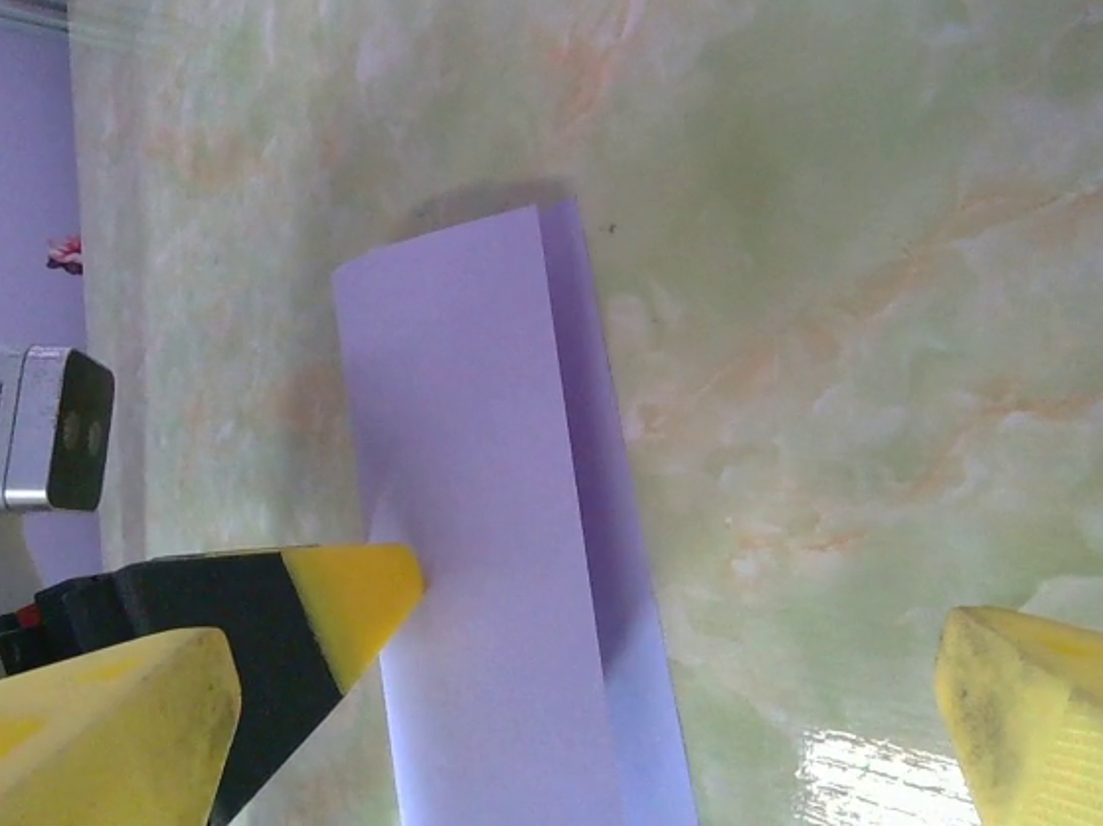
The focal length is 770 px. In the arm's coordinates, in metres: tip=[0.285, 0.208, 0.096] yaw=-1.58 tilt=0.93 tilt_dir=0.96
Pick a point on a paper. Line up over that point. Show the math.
Paper: at (526, 672)
Where the gripper would land: (899, 544)
Offset right in the image ~ -0.091 m
Offset up in the image ~ -0.043 m
Image right, in the arm's axes = (cos(yaw), sin(yaw)) = (cos(-1.58), sin(-1.58)) = (-0.009, -1.000)
Image up, in the arm's axes = (-sin(yaw), cos(yaw)) = (1.000, -0.009)
Move = offset right * image right + offset up * image up = -0.091 * (-0.009, -1.000) + (-0.043) * (1.000, -0.009) = (-0.042, 0.091) m
Goal = tip + move = (0.285, 0.208) + (-0.042, 0.091) = (0.243, 0.299) m
Distance to move = sqrt((-0.042)**2 + 0.091**2) = 0.100 m
Lined up already (within 0.02 m)? 0.100 >= 0.02, so no
